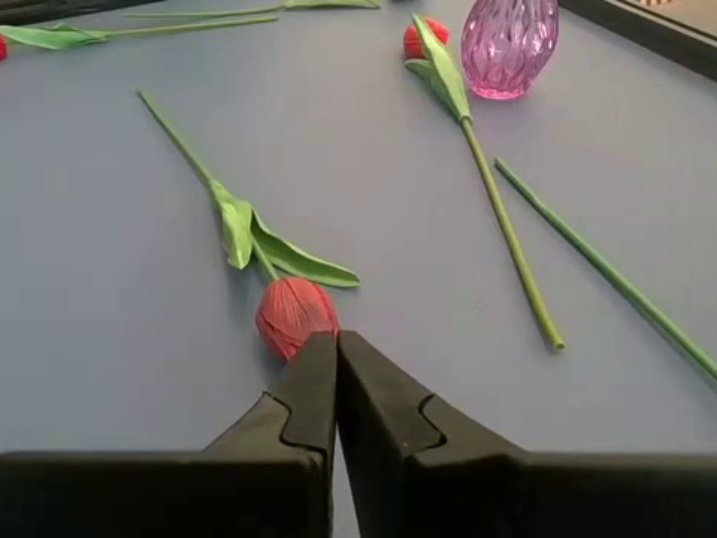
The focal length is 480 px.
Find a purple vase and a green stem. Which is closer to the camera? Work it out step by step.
Purple vase: pixel (511, 29), depth ≈ 31.1 cm
Green stem: pixel (538, 304), depth ≈ 21.0 cm
Comparison: 21.0 < 31.1
Closer to the camera: green stem
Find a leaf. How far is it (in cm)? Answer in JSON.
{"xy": [289, 256], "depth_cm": 24.1}
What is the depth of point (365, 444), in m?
0.08
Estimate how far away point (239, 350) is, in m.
0.21
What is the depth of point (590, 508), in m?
0.03
